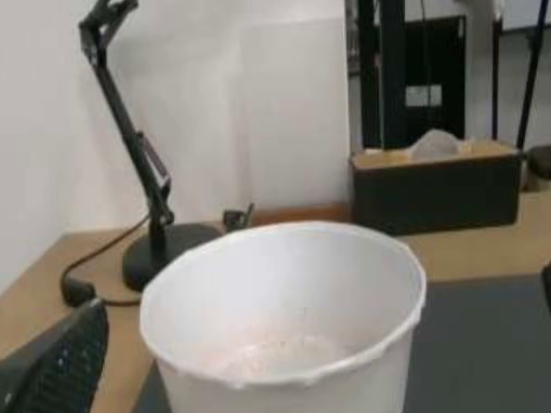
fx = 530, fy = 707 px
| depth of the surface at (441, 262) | 695 mm |
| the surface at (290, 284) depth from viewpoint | 547 mm |
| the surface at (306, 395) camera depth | 335 mm |
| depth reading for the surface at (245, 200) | 902 mm |
